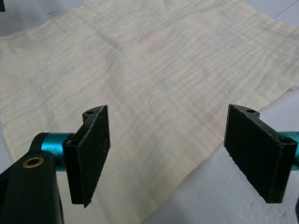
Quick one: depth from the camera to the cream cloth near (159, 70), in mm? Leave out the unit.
201
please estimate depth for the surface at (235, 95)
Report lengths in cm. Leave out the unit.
17.1
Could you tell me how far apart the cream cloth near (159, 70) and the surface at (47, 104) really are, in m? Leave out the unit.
0.115
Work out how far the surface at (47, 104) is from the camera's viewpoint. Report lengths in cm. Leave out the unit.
19.8
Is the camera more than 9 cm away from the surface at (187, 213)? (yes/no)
Yes.
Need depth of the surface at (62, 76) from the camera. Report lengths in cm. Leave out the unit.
21.7
